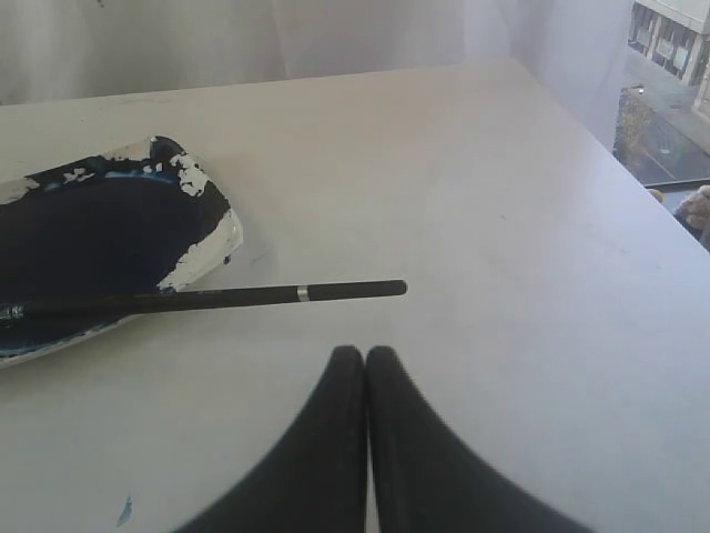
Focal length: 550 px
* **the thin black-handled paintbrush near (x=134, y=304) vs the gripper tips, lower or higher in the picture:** Higher.
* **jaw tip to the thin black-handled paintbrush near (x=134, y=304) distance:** 0.249 metres.
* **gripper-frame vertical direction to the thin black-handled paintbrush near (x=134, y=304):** Down.
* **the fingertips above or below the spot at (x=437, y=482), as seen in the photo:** Above.
